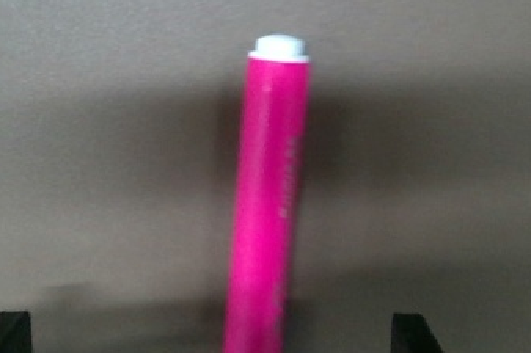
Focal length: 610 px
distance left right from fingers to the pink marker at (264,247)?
right by 1.4 centimeters

